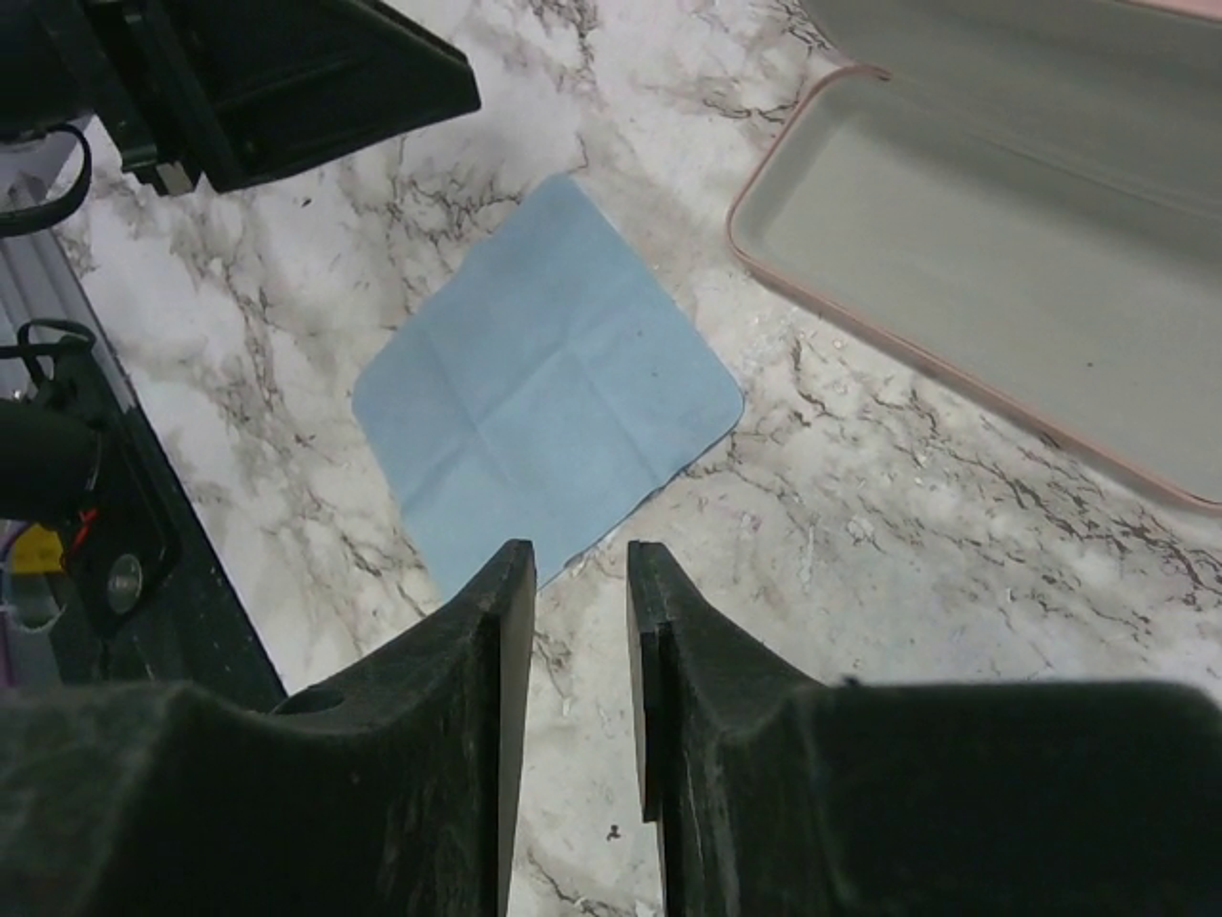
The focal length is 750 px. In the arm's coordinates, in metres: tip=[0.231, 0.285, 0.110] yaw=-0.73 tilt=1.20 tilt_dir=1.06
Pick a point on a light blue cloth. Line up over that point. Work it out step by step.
Light blue cloth: pixel (548, 390)
Going straight down, the gripper lands at: (742, 592)
Gap right in the picture ≈ -0.070 m
Gap up in the picture ≈ 0.078 m
Picture right, in the arm's axes = (cos(yaw), sin(yaw)) = (cos(-0.73), sin(-0.73)) = (0.745, -0.667)
Picture up, in the arm's axes = (-sin(yaw), cos(yaw)) = (0.667, 0.745)
Move = gap right × picture right + gap up × picture up = -0.070 × (0.745, -0.667) + 0.078 × (0.667, 0.745) = (0.000, 0.105) m
Target = tip + move = (0.231, 0.285) + (0.000, 0.105) = (0.231, 0.390) m
Distance to move = √(0.000² + 0.105²) = 0.105 m
Already lined up (within 0.02 m)? 0.105 ≥ 0.02, so no
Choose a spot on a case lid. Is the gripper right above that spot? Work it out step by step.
Case lid: pixel (1104, 86)
Going straight down, the gripper lands at: (742, 592)
Gap right in the picture ≈ 0.108 m
Gap up in the picture ≈ 0.102 m
Picture right, in the arm's axes = (cos(yaw), sin(yaw)) = (cos(-0.73), sin(-0.73)) = (0.745, -0.667)
Picture up, in the arm's axes = (-sin(yaw), cos(yaw)) = (0.667, 0.745)
Move = gap right × picture right + gap up × picture up = 0.108 × (0.745, -0.667) + 0.102 × (0.667, 0.745) = (0.148, 0.004) m
Target = tip + move = (0.231, 0.285) + (0.148, 0.004) = (0.379, 0.289) m
Distance to move = √(0.148² + 0.004²) = 0.148 m
Lined up (within 0.02 m)? 0.148 ≥ 0.02, so no
